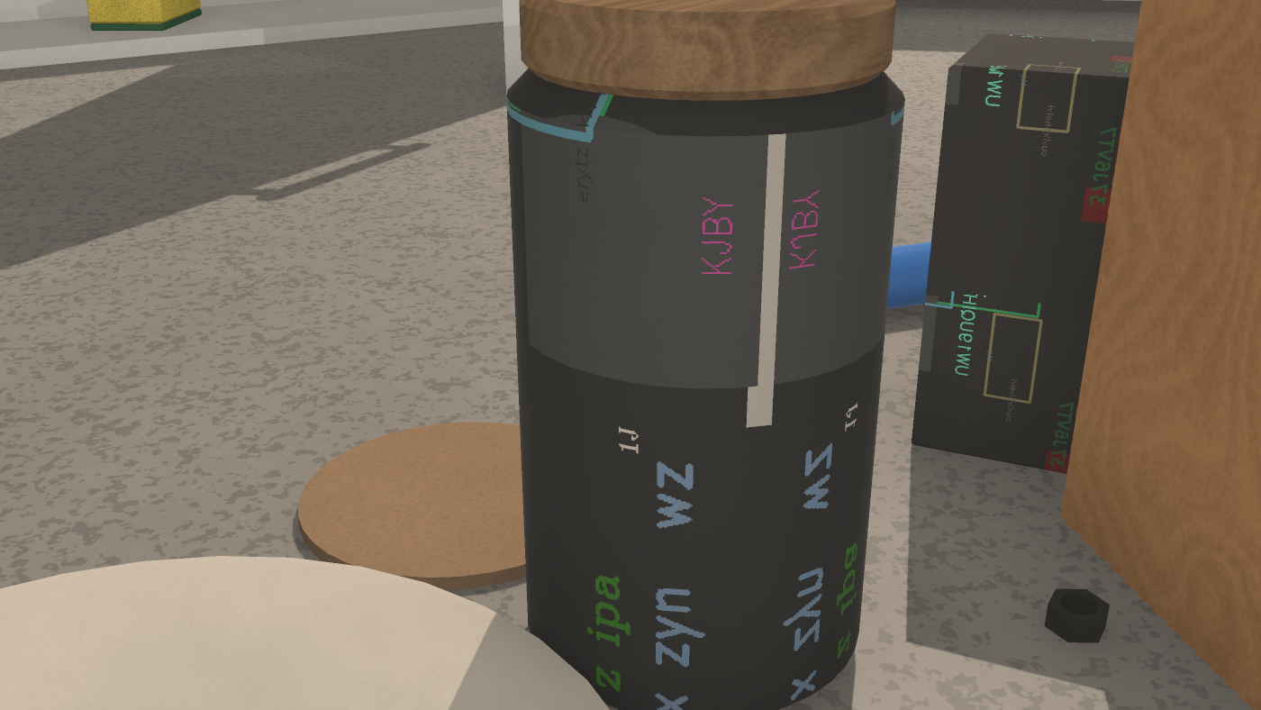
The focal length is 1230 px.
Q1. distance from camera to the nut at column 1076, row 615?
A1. roughly 294 millimeters

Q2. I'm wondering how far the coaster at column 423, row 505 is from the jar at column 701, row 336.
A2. roughly 148 millimeters

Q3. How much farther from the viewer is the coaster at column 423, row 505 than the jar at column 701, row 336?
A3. roughly 121 millimeters

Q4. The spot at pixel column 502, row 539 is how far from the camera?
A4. roughly 331 millimeters

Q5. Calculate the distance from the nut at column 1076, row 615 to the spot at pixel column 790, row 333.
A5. roughly 120 millimeters

